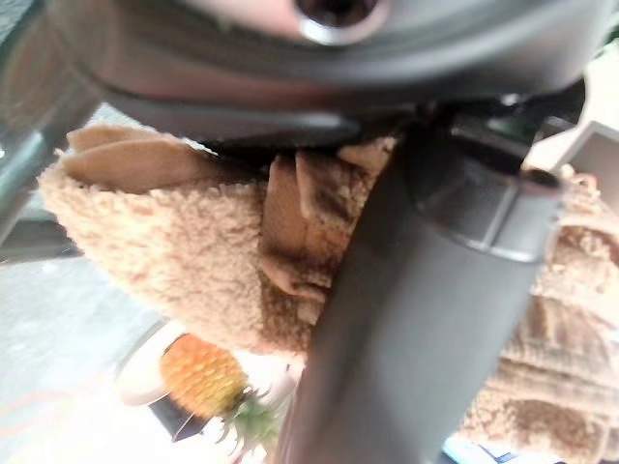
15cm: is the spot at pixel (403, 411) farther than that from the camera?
No
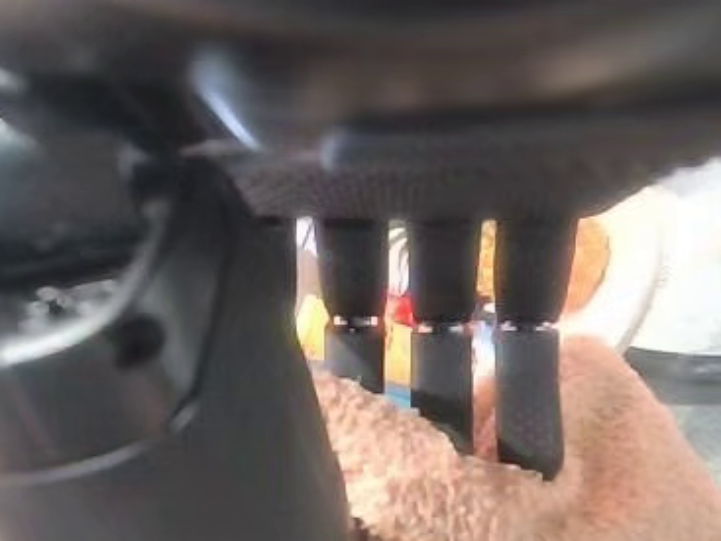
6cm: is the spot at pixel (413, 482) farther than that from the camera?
Yes
